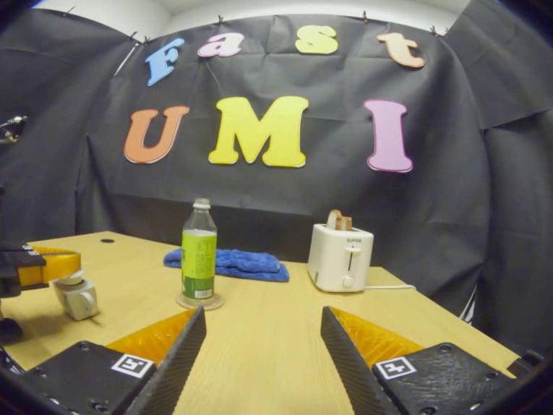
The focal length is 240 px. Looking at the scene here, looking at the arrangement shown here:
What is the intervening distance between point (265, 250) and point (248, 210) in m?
0.174

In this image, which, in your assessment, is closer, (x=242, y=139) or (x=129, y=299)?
(x=129, y=299)

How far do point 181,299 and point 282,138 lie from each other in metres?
0.673

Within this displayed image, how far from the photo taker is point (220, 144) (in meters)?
0.848

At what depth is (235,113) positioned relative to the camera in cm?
84.5

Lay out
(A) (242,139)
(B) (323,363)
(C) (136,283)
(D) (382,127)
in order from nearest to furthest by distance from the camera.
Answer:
(B) (323,363) < (C) (136,283) < (D) (382,127) < (A) (242,139)

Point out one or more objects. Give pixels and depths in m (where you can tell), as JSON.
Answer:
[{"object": "white teapot", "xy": [81, 301]}, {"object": "green-labelled water bottle", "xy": [198, 251]}, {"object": "white toaster", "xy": [340, 259], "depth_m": 0.507}, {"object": "folded blue towel", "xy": [237, 264], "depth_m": 0.610}, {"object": "round coaster", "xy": [193, 304]}]

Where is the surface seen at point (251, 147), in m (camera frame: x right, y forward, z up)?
(-0.089, 0.825, 0.252)

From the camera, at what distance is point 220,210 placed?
2.706ft

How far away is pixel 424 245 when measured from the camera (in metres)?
0.685

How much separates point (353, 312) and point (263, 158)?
0.632 meters

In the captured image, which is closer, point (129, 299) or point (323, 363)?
point (323, 363)

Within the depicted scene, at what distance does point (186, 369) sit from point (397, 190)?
0.791 meters

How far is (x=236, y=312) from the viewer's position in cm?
38.1

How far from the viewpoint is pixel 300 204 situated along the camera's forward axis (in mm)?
780

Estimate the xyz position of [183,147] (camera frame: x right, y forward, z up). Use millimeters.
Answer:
(-378, 870, 283)

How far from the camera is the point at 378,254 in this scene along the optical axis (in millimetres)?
728

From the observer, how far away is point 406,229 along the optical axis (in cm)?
70.6
